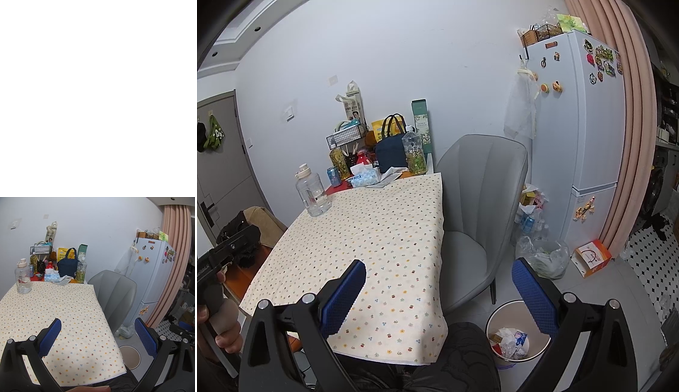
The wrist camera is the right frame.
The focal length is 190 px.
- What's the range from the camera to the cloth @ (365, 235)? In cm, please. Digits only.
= 52.4
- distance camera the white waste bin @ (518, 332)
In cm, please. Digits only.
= 63.1
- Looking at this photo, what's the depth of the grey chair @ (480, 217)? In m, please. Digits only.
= 0.780
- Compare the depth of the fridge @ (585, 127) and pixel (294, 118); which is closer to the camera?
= fridge @ (585, 127)
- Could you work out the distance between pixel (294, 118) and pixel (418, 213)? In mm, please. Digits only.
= 1366
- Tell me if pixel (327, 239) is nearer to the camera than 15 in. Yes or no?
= No.
